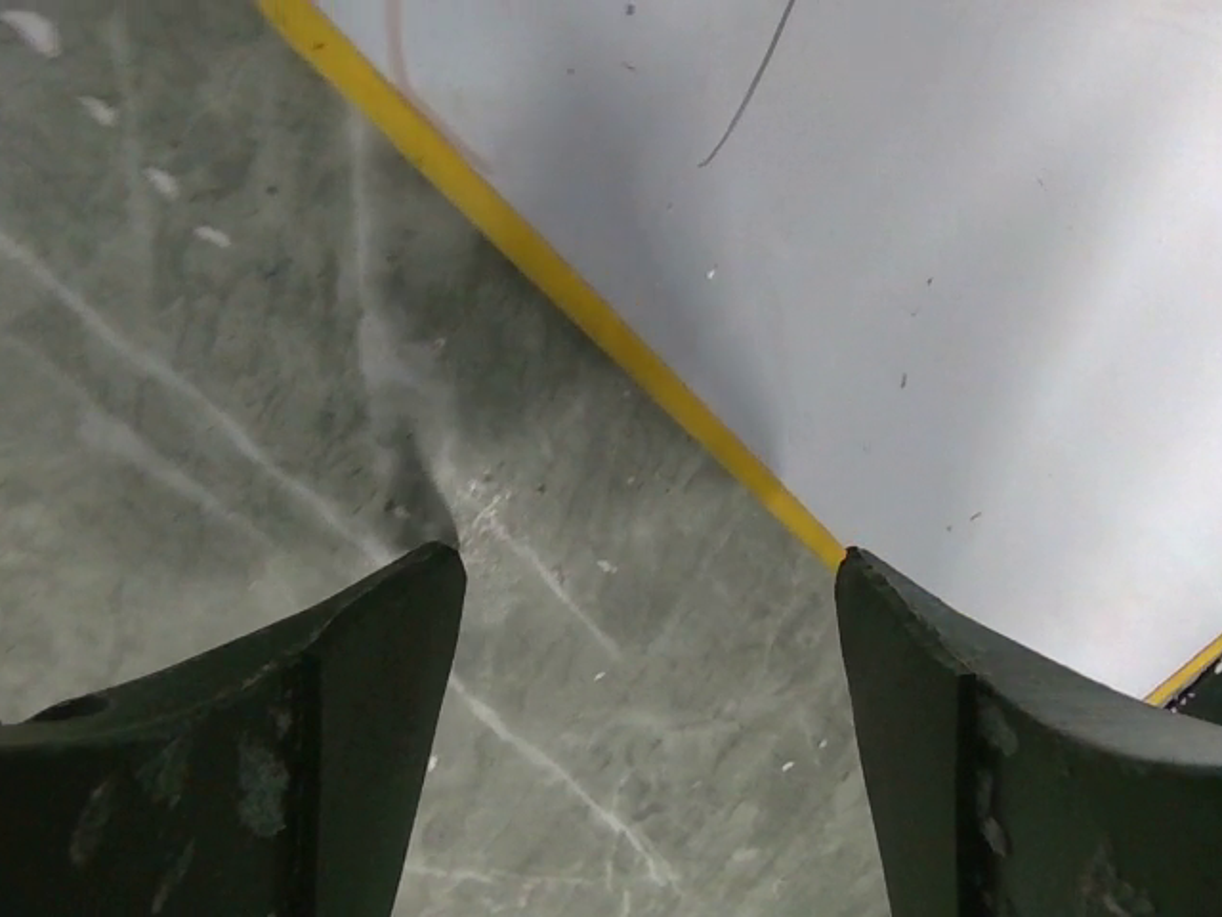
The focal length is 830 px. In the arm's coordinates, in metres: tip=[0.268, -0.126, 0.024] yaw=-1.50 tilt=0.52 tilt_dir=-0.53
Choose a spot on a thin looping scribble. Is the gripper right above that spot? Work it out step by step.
Thin looping scribble: at (762, 65)
Where the gripper would land: (621, 513)
Gap right in the picture ≈ 0.024 m
Gap up in the picture ≈ 0.081 m
Picture right, in the arm's axes = (cos(yaw), sin(yaw)) = (cos(-1.50), sin(-1.50)) = (0.071, -0.997)
Picture up, in the arm's axes = (-sin(yaw), cos(yaw)) = (0.997, 0.071)
Move = gap right * picture right + gap up * picture up = 0.024 * (0.071, -0.997) + 0.081 * (0.997, 0.071) = (0.082, -0.018) m
Target = tip + move = (0.268, -0.126) + (0.082, -0.018) = (0.350, -0.144) m
Distance to move = sqrt(0.082^2 + (-0.018)^2) = 0.084 m
Lined up (within 0.02 m)? 0.084 >= 0.02, so no
